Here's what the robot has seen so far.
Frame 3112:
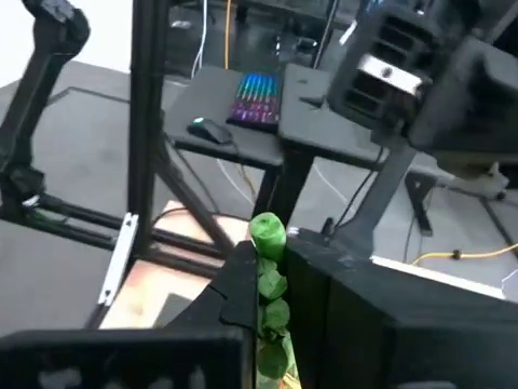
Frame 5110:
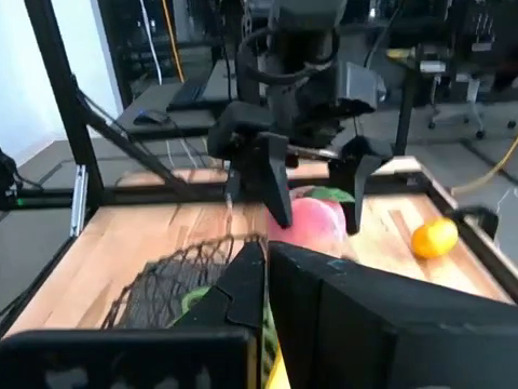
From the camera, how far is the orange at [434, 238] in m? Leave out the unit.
0.57
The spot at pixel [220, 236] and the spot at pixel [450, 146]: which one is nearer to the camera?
spot at pixel [220, 236]
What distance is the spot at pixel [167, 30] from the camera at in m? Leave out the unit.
3.38
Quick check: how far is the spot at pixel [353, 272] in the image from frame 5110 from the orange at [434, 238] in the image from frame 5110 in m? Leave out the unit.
0.57
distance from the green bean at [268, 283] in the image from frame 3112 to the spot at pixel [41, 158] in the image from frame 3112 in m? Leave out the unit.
2.45
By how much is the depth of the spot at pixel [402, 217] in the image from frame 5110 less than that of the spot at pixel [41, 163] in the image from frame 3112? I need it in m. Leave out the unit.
1.35
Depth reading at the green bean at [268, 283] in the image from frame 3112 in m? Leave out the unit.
0.09
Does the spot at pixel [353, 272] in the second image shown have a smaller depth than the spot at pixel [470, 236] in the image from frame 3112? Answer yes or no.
yes
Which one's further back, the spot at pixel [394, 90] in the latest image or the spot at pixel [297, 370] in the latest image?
spot at pixel [394, 90] in the latest image
